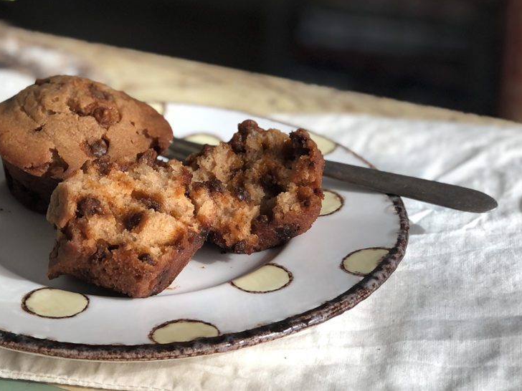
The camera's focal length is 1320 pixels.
Query: Let me know whether the broken muffin half seen at (125, 223) exceeds 9 centimeters in width.
Options: No | Yes
Result: No
Query: What's the as-the-crow-flies distance from the knife handle seen at (413, 187) to the polka dot plate seen at (65, 316)?
Options: 28.2 centimeters | 9.8 centimeters | 5.8 centimeters | 16.6 centimeters
Result: 16.6 centimeters
Query: Next: the polka dot plate seen at (65, 316) or the whole muffin seen at (67, 132), which is closer to the camera?
Options: the whole muffin | the polka dot plate
Result: the polka dot plate
